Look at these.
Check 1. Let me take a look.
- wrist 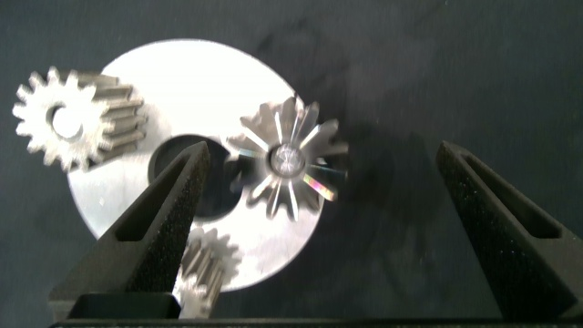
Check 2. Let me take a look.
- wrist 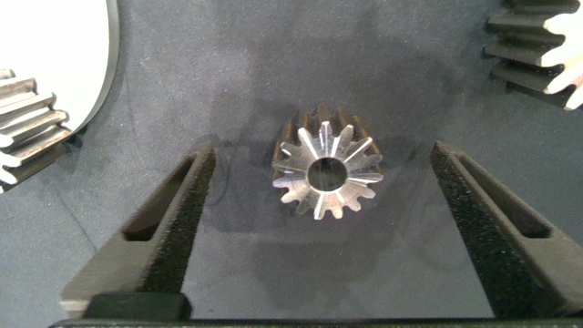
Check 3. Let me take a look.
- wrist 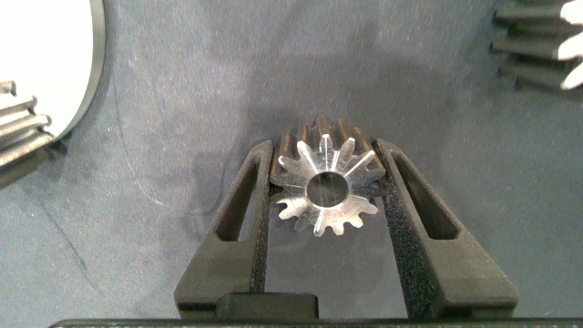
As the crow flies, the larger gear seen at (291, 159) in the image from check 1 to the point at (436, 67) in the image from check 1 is 0.090m.
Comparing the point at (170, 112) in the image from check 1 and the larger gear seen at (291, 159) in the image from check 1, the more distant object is the point at (170, 112) in the image from check 1.
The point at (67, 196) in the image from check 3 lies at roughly 0.137m from the camera.
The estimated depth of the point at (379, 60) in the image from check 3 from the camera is 0.109m.
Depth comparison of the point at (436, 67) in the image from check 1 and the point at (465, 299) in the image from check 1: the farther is the point at (465, 299) in the image from check 1.
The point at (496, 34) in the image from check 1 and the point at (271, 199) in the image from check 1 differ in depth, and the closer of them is the point at (271, 199) in the image from check 1.
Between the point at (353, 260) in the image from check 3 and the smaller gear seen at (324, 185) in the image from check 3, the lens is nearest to the smaller gear seen at (324, 185) in the image from check 3.
